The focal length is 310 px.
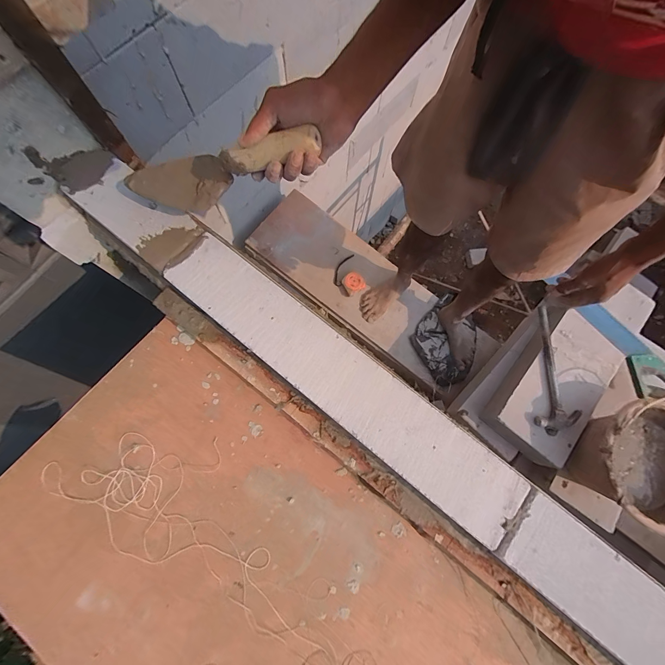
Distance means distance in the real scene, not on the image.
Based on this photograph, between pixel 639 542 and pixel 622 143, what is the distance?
1.372 m

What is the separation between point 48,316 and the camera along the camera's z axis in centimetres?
142.7

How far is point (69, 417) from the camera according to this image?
515mm

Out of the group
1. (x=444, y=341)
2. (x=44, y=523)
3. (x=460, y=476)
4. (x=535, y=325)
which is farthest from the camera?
(x=444, y=341)

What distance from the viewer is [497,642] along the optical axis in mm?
460

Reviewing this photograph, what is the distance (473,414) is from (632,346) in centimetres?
50.1

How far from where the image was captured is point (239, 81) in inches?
34.38

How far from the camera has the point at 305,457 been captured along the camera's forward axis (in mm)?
520

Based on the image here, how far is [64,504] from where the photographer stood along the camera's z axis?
0.479 meters

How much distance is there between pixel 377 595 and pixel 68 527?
47.6 cm

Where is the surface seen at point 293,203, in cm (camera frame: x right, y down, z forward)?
(-15.5, -51.2, 125.1)

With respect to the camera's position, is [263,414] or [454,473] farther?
[263,414]

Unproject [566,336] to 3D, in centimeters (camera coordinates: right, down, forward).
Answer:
(67.7, 1.2, 91.1)

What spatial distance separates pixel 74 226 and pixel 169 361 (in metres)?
0.302

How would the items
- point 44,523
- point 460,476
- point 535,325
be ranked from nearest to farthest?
point 460,476
point 44,523
point 535,325

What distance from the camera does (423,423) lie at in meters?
0.433

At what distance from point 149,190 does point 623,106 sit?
643mm

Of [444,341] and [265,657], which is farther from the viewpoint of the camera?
[444,341]

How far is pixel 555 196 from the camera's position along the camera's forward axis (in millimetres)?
531

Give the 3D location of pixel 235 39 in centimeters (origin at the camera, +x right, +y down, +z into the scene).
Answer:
(-24.7, -74.3, 80.0)

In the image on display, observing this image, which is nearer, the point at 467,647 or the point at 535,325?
the point at 467,647

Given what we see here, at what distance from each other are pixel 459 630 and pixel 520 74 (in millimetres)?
782

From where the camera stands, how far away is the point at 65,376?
1.726 metres
